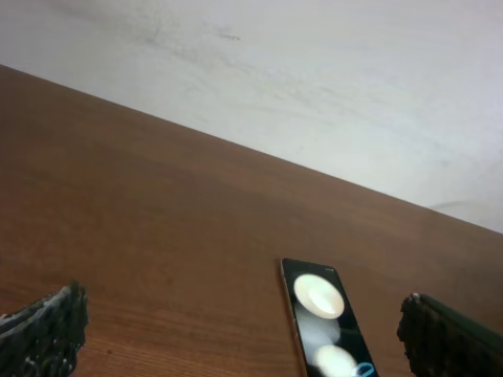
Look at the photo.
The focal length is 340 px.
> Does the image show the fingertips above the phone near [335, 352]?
yes
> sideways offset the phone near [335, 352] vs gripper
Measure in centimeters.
7.6 cm right
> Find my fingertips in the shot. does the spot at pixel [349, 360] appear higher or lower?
lower
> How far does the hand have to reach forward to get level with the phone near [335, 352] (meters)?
0.136 m
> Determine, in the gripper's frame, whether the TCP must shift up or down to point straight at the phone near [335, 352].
down
